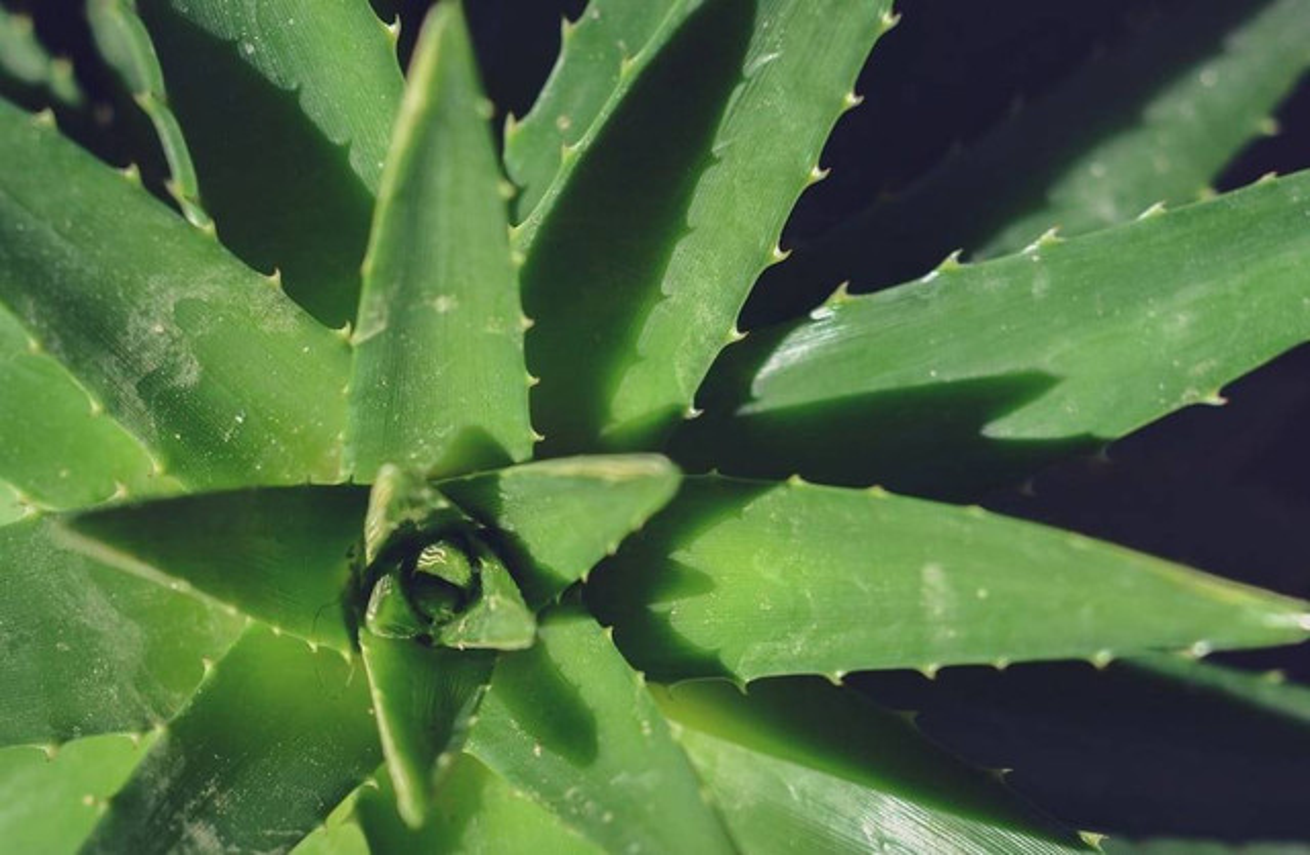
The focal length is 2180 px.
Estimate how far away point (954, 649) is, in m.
0.532
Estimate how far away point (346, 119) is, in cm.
61.3
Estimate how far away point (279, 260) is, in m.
0.615
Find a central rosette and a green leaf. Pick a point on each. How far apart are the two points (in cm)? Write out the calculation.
Central rosette: pixel (437, 573), depth: about 54.9 cm
Green leaf: pixel (242, 553), depth: about 52.3 cm
Gap across the image: about 4.5 cm
Depth gap = 54.9 - 52.3 = 2.6 cm
Straight-line distance = sqrt(gap across the image^2 + depth gap^2) = sqrt(4.5^2 + 2.6^2) = 5.2 cm
